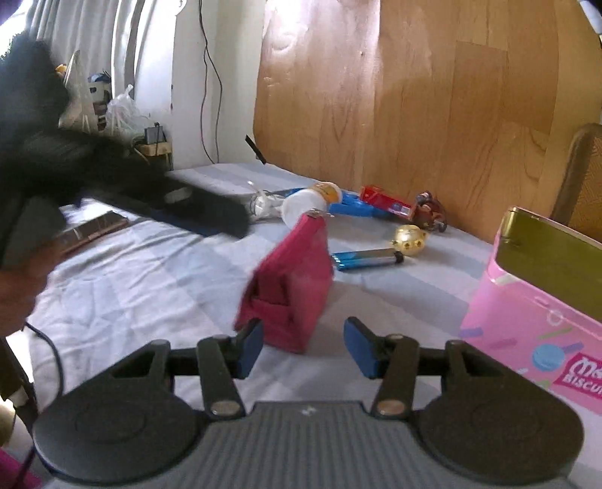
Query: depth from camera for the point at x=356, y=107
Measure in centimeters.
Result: 47.6 cm
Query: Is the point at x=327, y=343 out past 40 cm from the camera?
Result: nope
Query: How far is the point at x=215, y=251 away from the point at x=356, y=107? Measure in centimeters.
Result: 38.5 cm
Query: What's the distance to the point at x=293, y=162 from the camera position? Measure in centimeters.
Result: 64.1 cm
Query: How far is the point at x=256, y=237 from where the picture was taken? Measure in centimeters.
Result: 33.0 cm
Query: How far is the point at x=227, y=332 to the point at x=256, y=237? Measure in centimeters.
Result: 15.6 cm
